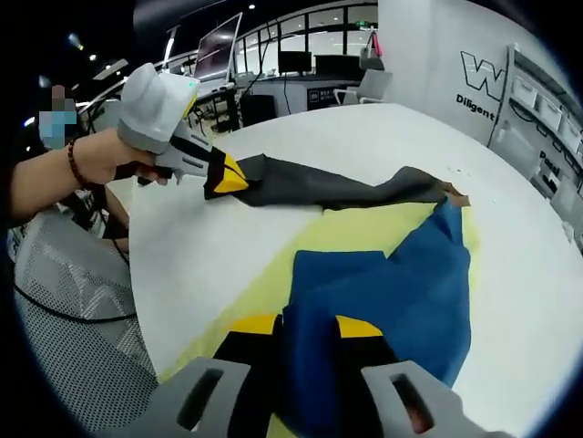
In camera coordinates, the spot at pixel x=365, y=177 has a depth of 279 millimetres.
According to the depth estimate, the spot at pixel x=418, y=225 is 206 millimetres from the camera.
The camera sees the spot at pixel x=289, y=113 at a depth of 2007 millimetres.
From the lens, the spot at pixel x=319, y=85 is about 1682 millimetres away.
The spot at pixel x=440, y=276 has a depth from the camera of 130 millimetres.
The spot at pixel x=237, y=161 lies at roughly 296 millimetres from the camera.
